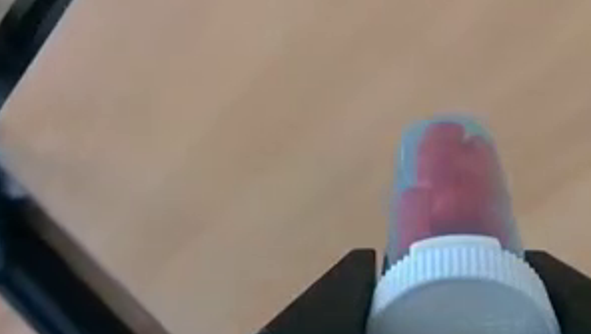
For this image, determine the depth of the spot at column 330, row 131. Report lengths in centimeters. 19.4 centimeters
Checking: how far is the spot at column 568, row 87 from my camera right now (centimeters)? 16.5 centimeters
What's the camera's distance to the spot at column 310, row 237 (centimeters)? 20.6 centimeters
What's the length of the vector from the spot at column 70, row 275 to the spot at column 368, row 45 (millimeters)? 191 millimeters
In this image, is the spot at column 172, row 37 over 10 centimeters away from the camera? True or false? true
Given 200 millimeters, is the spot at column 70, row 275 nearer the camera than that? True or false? false
